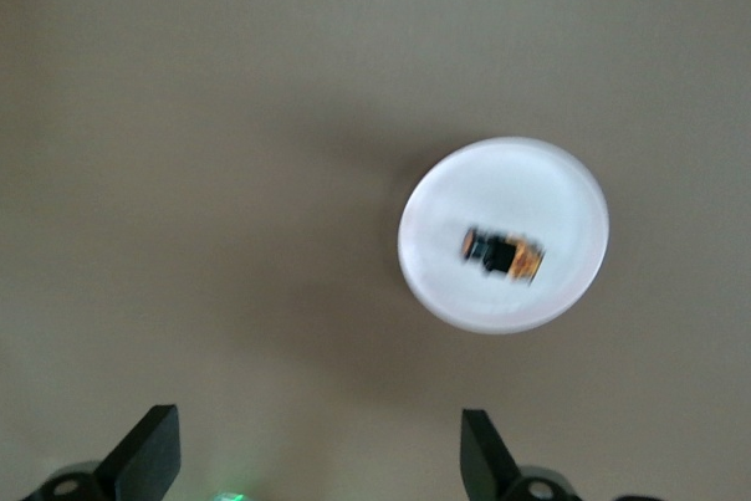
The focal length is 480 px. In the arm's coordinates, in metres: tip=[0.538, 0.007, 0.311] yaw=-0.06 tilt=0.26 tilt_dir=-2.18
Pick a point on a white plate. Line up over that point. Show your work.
White plate: at (522, 187)
Where the gripper would land: (388, 198)
Gap right in the picture ≈ 0.121 m
Gap up in the picture ≈ 0.015 m
Picture right, in the arm's axes = (cos(yaw), sin(yaw)) = (cos(-0.06), sin(-0.06)) = (0.998, -0.060)
Picture up, in the arm's axes = (-sin(yaw), cos(yaw)) = (0.060, 0.998)
Move = gap right · picture right + gap up · picture up = 0.121 · (0.998, -0.060) + 0.015 · (0.060, 0.998) = (0.122, 0.008) m
New position = tip + move = (0.538, 0.007) + (0.122, 0.008) = (0.660, 0.015) m
Length of the move = √(0.122² + 0.008²) = 0.122 m
Lined up already (within 0.02 m)? 0.122 ≥ 0.02, so no
